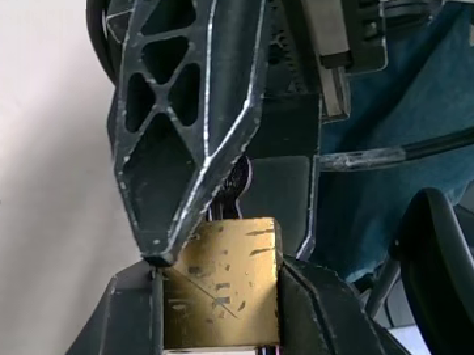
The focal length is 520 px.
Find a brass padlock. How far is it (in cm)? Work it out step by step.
Location: (223, 286)
Endpoints: (220, 219), (223, 347)
Size in pixels = √((223 − 220)² + (347 − 219)²) = 128 px
Physical size ≈ 2.2 cm
Distance = focal length × physical size / size in pixels = 520 × 2.2 / 128 = 8.9 cm
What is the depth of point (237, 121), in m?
0.085
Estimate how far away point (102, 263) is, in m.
0.261
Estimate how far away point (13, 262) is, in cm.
24.7
